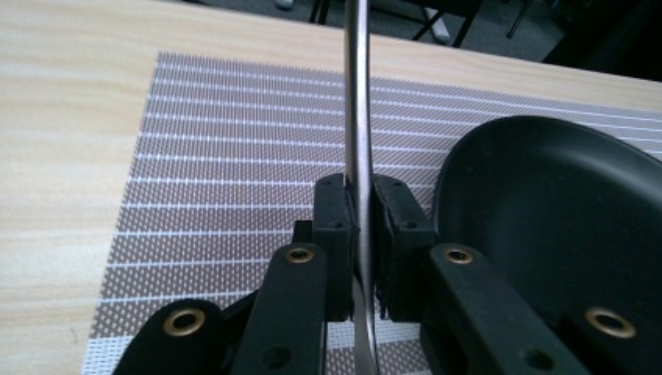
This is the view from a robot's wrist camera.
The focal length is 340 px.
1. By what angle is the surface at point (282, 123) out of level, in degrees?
1 deg.
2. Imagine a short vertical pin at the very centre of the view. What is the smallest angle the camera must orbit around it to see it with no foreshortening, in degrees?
53 deg.
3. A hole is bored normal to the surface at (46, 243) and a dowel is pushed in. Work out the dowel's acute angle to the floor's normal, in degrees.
0 deg.
